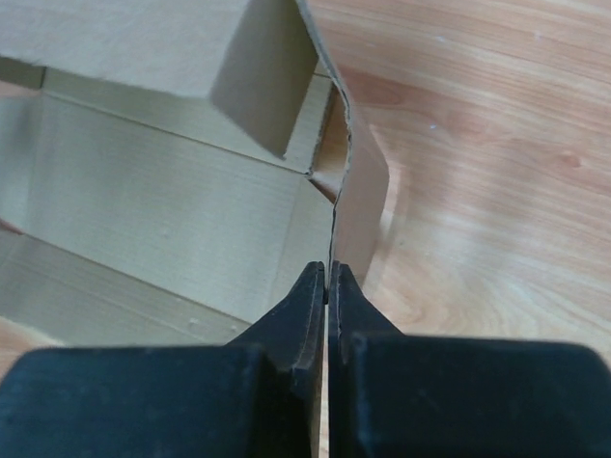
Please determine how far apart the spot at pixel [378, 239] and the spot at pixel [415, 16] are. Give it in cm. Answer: About 10.9 cm
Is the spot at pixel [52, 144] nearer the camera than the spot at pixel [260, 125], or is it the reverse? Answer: The spot at pixel [260, 125]
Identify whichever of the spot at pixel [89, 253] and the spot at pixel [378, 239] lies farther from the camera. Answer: The spot at pixel [89, 253]
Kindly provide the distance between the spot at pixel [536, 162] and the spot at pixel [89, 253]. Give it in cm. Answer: About 25.6 cm
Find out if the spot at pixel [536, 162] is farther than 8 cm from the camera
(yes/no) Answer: Yes
